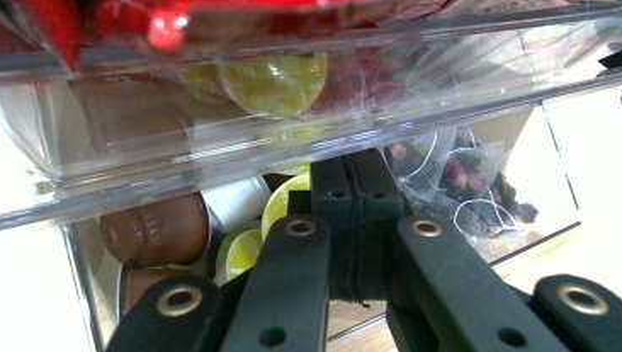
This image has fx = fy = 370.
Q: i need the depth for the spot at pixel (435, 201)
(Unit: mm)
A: Around 230 millimeters
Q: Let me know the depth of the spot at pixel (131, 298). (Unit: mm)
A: Around 141 millimeters
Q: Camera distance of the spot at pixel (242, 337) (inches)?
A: Around 2.0 inches
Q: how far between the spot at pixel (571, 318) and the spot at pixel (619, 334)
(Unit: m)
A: Around 0.005 meters
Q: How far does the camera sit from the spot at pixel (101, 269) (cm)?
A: Around 14.8 centimeters
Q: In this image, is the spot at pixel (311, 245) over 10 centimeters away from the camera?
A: No
